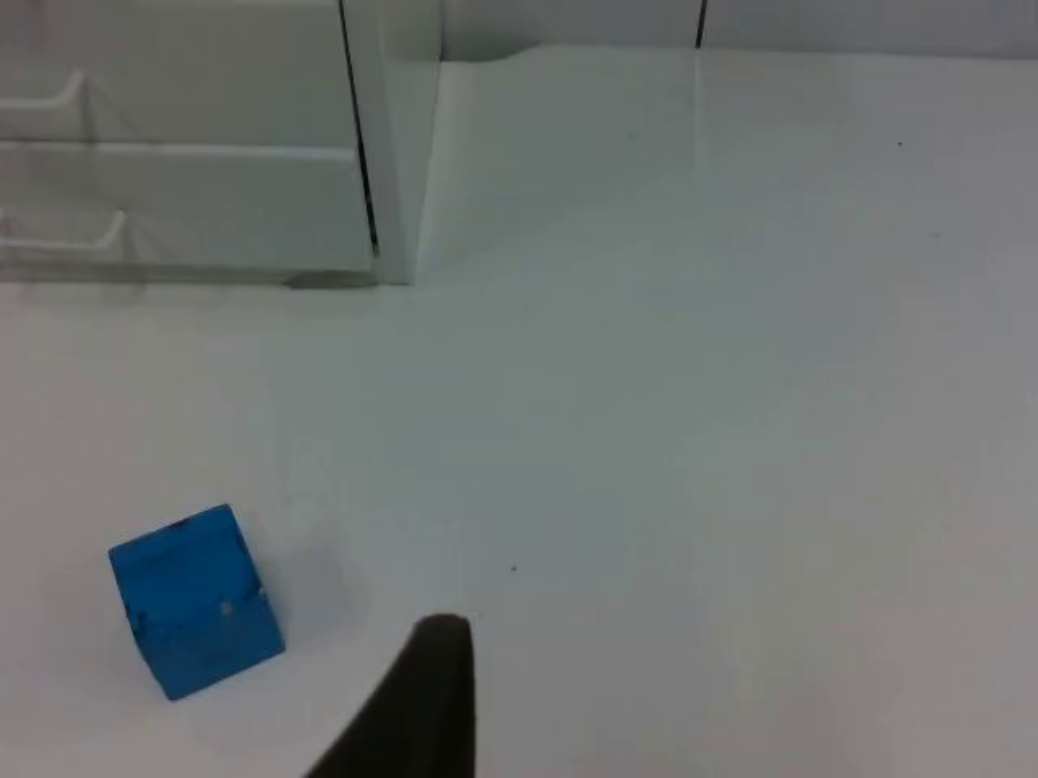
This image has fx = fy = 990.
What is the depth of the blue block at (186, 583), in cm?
40.6
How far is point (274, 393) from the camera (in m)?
0.515
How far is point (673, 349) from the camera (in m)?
0.535
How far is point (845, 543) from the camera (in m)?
0.457
